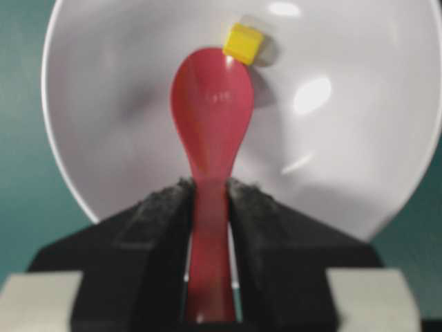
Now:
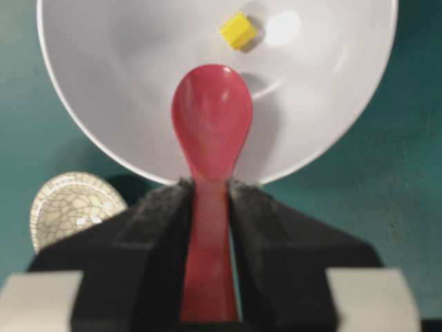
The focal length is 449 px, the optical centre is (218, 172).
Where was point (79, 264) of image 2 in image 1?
on the gripper
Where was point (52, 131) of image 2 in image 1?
[71, 211]
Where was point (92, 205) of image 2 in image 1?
hidden
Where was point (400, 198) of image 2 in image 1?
out of view
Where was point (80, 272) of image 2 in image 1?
on the gripper
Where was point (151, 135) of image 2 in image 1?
hidden
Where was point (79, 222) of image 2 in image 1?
hidden
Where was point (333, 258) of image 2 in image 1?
on the gripper
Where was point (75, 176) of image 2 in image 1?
hidden
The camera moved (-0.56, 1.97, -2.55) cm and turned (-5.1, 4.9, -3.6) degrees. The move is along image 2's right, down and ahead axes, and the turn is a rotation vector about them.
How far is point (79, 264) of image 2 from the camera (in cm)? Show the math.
In image 1: it moves with the camera, so can't triangulate
Depth ≈ 7.2 cm
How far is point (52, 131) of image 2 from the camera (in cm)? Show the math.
In image 1: (71, 211)
Lens distortion: small
Corrected for the turn = (71, 211) rotated by (5.1, -4.9, 3.6) degrees = (27, 161)
Shift in y = 161 - 131 = 30 px
Pixels from centre = 161 - 172 = -11 px
Depth = (focal length * move down - pixels from centre * move ahead) / shift = (449 * 1.97 - (-11) * (-2.55)) / 30 = (884.53 - 28.05) / 30 = 856.48 / 30 = 28.5 cm
